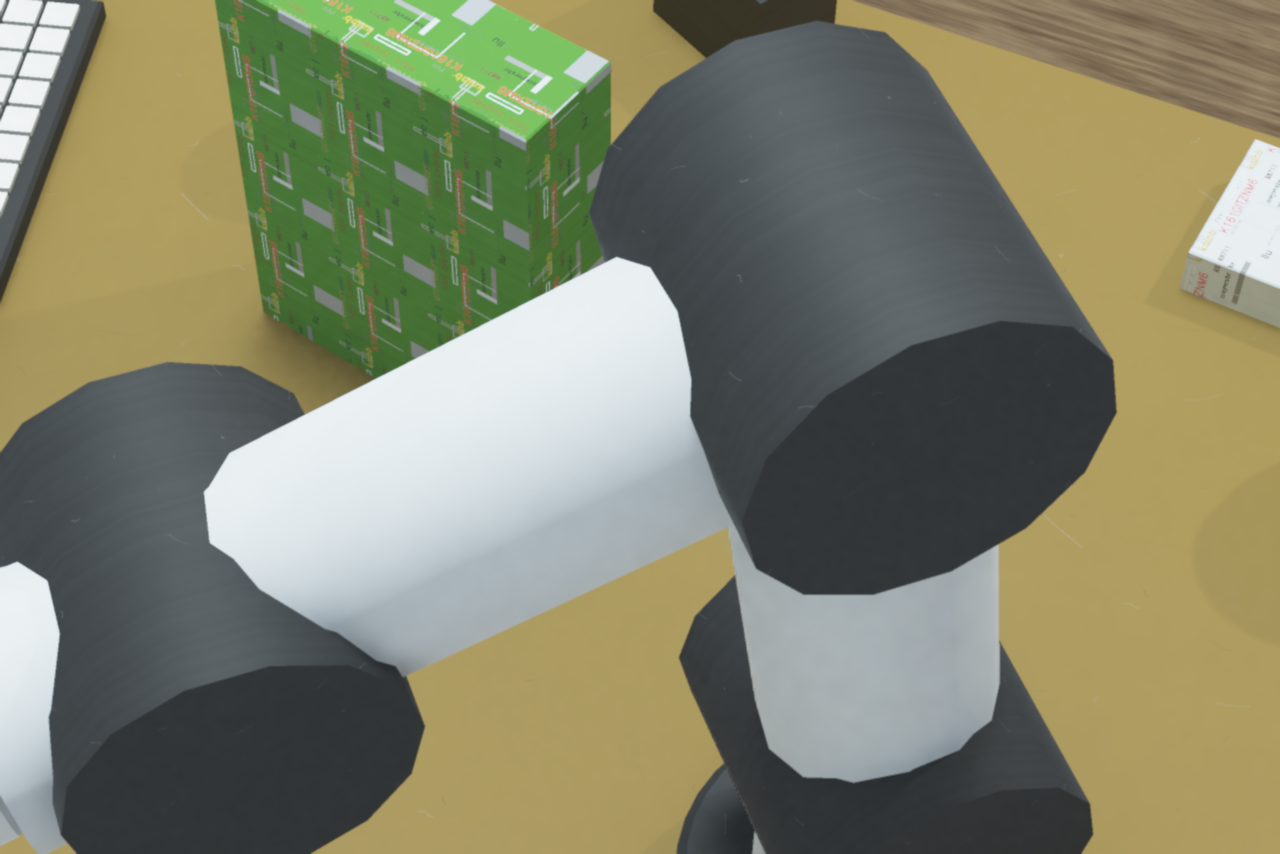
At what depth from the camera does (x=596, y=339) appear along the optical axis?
68.6 centimetres

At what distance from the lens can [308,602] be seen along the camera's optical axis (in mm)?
715

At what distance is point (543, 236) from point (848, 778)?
0.29m

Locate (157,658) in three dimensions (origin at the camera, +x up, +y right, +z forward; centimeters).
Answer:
(-6.3, -13.2, 70.1)

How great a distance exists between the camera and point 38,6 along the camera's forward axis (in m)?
1.29

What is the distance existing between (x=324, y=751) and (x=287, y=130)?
1.306ft

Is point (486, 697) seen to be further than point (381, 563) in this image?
Yes

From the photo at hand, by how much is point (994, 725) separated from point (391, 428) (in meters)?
0.25

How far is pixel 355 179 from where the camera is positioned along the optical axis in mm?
1060

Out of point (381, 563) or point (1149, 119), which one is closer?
point (381, 563)

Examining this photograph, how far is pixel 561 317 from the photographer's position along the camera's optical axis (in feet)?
2.29

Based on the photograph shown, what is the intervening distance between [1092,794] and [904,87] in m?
0.42

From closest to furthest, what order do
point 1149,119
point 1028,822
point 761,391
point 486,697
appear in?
point 761,391 < point 1028,822 < point 486,697 < point 1149,119

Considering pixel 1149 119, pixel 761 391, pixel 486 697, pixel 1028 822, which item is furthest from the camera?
pixel 1149 119

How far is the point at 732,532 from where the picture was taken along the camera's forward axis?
2.530 feet

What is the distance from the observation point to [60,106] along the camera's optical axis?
125.0 centimetres

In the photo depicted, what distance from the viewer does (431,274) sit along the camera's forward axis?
1.07 m

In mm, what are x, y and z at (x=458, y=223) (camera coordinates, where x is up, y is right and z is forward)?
(82, -73, 1034)

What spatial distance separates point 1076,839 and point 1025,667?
0.20 meters

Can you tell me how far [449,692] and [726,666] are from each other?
203 millimetres

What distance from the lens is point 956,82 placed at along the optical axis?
1.29m

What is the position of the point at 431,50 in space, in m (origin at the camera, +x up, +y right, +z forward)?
(0.147, -0.081, 1.000)

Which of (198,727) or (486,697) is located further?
(486,697)
